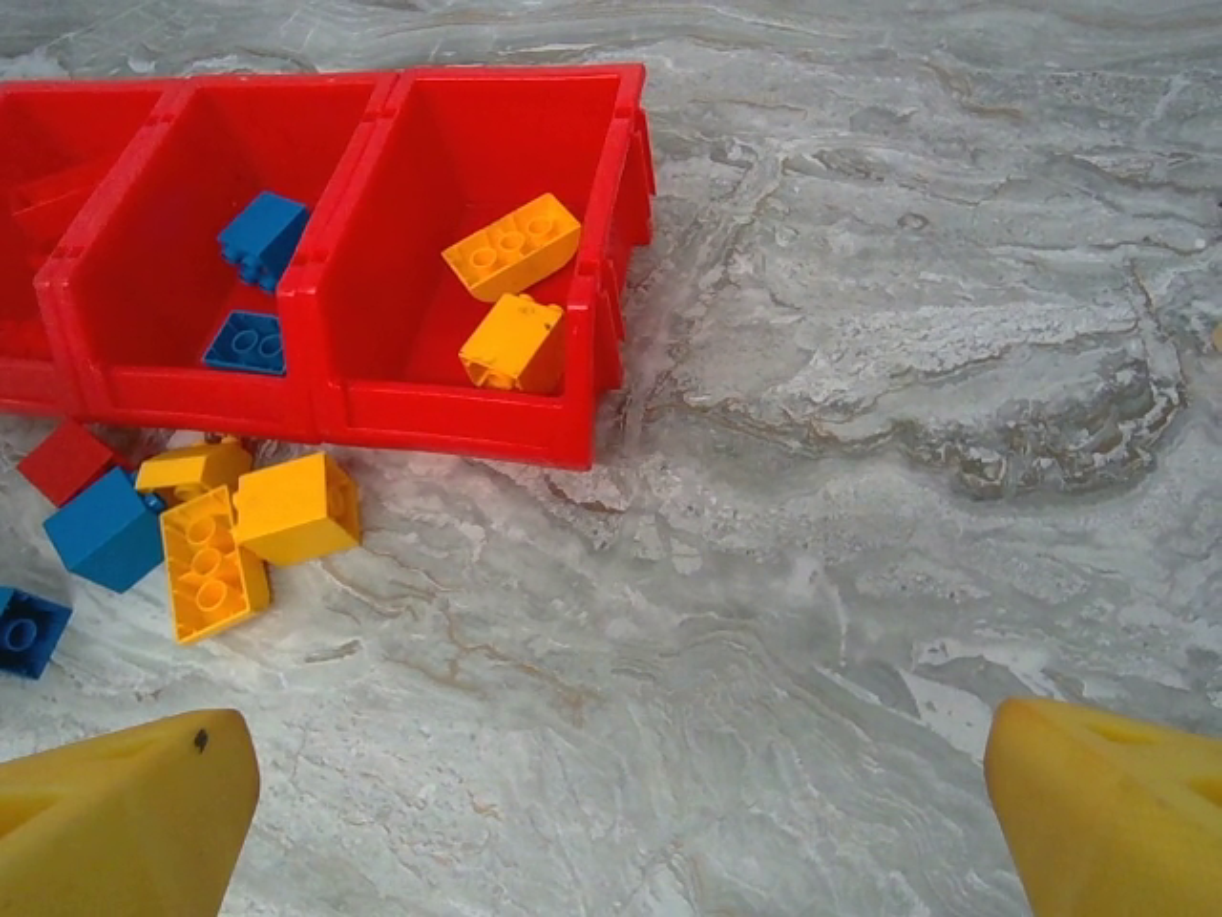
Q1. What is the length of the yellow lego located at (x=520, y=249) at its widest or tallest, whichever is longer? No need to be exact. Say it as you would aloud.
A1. six centimetres

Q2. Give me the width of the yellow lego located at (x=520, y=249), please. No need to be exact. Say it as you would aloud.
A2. four centimetres

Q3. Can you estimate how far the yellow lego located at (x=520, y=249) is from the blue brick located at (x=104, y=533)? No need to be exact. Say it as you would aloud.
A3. twenty-two centimetres

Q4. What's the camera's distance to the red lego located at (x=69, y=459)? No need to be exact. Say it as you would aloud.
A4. thirty-three centimetres

